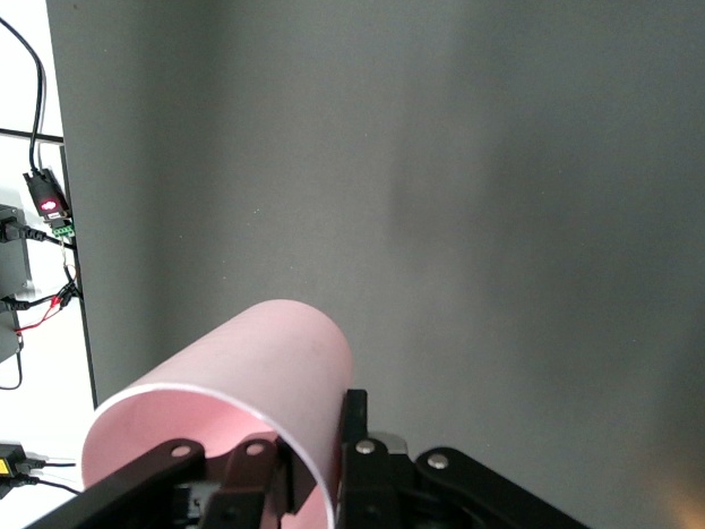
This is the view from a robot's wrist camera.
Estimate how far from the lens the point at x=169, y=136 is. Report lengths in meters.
It's about 0.513 m away.
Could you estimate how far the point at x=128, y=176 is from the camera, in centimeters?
That's 53.6 cm.
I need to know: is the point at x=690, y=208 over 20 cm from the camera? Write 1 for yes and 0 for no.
1
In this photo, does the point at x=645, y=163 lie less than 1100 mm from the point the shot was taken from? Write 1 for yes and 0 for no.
1
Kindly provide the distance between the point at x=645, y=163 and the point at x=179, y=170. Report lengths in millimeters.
roughly 522 mm
